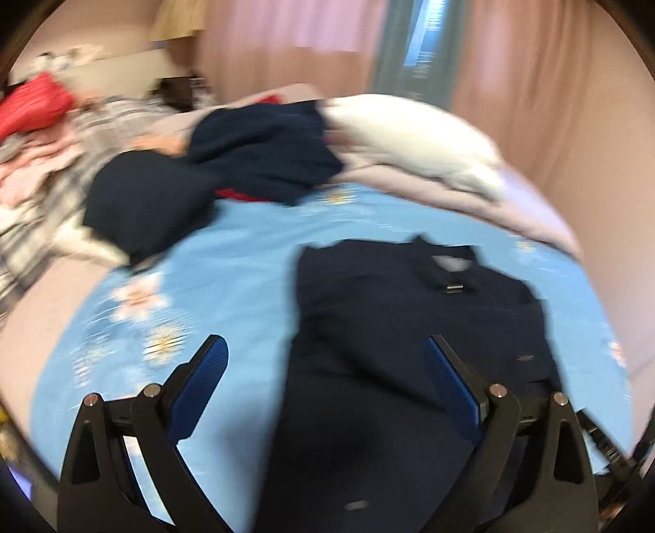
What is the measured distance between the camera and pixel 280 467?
7.91 inches

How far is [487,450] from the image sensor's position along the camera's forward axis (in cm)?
4.2

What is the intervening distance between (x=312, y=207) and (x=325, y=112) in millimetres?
268

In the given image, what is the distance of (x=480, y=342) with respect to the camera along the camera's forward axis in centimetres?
33.5

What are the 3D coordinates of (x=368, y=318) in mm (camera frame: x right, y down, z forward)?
(55, 69, 341)

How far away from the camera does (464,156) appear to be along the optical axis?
570mm

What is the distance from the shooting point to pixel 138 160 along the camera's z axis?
1.303 feet

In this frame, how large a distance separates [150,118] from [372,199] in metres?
0.81

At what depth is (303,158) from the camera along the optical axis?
505mm

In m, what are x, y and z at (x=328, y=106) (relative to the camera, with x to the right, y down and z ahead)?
(0.000, -0.494, 0.658)

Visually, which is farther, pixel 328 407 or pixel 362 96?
pixel 362 96

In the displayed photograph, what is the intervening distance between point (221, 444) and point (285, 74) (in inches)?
57.03

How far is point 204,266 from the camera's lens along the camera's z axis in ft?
1.30

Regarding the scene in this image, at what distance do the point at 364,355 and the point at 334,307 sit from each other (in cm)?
7.9

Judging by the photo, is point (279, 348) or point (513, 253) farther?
point (513, 253)

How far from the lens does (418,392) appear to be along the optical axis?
0.27m

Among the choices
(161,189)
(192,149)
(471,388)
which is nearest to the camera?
(471,388)

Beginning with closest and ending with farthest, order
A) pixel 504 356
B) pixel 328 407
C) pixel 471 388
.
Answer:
pixel 471 388
pixel 328 407
pixel 504 356

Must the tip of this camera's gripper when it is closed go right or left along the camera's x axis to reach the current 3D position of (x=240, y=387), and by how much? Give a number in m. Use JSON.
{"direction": "left", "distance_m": 0.107}

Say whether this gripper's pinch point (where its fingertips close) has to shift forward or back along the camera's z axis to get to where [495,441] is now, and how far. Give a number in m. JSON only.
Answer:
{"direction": "back", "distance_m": 0.087}

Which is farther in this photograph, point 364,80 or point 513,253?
point 364,80

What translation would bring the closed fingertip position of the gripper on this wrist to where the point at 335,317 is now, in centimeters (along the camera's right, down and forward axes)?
(0.9, 2.6, 17.8)

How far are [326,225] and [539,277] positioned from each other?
597 millimetres

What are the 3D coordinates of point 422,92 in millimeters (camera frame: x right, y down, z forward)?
(483, -900, 992)

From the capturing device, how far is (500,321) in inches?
14.41

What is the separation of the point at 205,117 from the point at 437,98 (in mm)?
1131

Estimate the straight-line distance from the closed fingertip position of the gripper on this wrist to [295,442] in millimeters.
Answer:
184
